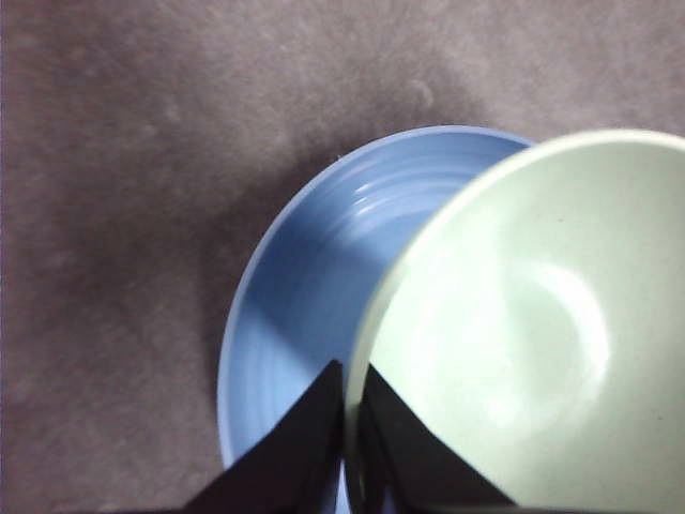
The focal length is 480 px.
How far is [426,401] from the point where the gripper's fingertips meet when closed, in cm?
4.9

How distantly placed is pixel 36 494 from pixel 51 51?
159 millimetres

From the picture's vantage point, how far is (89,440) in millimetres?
170

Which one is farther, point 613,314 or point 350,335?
point 350,335

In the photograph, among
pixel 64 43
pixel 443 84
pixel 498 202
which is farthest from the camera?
pixel 443 84

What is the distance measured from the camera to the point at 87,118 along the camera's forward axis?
0.605ft

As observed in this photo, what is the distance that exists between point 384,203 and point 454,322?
0.06 metres

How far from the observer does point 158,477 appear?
0.17 meters

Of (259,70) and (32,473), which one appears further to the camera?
(259,70)

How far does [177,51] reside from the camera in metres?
0.20

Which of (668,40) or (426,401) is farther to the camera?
(668,40)

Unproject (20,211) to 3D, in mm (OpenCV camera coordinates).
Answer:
(-117, -16, 174)

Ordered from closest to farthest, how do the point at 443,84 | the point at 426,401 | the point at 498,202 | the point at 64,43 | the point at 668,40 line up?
the point at 498,202
the point at 426,401
the point at 64,43
the point at 443,84
the point at 668,40

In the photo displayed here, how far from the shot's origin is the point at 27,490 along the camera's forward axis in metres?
0.16

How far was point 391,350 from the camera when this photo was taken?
152 millimetres

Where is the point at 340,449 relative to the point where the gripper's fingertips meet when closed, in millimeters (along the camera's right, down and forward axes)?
(-3, 12, -17)

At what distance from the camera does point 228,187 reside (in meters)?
0.20

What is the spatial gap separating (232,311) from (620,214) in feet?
0.41

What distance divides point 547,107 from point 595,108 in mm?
30

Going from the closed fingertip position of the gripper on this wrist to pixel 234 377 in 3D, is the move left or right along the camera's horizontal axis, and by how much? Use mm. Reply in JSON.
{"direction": "left", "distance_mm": 40}

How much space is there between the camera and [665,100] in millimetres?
267

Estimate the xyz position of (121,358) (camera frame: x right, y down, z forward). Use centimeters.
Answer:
(-8.3, 3.6, 17.6)

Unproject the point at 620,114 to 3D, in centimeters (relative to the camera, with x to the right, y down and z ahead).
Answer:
(14.2, -7.6, 25.7)

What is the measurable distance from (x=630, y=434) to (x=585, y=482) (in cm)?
2.2

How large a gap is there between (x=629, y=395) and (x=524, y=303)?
47mm

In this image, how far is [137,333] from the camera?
0.18 meters

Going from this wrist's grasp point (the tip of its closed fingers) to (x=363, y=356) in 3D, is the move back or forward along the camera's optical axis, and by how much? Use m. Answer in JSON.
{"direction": "back", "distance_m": 0.018}
